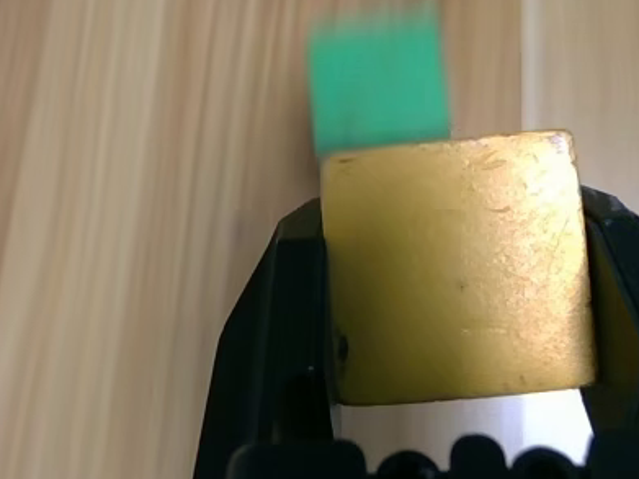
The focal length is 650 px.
- how far apart the green block at (x=381, y=85) and the yellow block at (x=463, y=265)
Report lengths in mm.
- approximately 104 millimeters
- distance from camera to the yellow block at (x=463, y=265)? Report lengths in mm.
- approximately 99 millimeters
- what is distance of the green block at (x=381, y=85) to the camera
Report lengths in mm.
- approximately 190 millimeters
